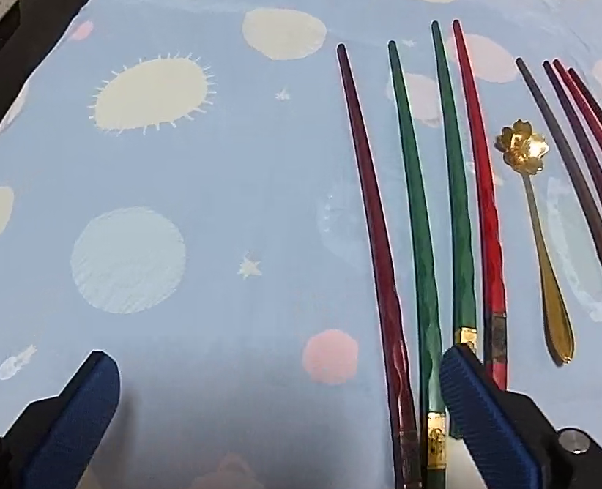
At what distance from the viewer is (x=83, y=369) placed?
0.340 ft

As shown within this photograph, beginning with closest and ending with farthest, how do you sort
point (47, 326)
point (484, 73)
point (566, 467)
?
point (566, 467)
point (47, 326)
point (484, 73)

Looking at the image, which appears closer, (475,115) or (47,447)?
(47,447)

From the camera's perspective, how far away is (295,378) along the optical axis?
0.149m

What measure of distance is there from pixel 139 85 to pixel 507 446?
0.226 m

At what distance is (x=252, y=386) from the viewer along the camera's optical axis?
146 millimetres

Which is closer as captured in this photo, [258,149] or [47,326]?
[47,326]

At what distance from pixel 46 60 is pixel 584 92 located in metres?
0.338

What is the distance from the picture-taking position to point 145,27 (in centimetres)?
24.2

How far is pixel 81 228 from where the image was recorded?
0.174 m

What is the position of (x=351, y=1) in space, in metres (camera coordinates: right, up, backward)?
(0.035, 0.158, -0.263)

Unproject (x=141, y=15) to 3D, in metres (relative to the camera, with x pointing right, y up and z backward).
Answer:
(-0.101, 0.147, -0.249)

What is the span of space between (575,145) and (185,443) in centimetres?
23.5

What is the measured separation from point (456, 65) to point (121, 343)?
0.224 m

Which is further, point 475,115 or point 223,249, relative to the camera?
point 475,115

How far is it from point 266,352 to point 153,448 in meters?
0.052

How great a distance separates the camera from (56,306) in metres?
0.157

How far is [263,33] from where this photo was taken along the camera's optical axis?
0.239 m

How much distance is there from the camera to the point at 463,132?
20.8cm

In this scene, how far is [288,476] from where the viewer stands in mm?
132

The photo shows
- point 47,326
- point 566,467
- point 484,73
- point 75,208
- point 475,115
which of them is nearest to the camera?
point 566,467

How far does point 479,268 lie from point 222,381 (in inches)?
4.25

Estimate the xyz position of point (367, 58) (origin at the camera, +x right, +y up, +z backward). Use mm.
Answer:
(37, 102, -232)
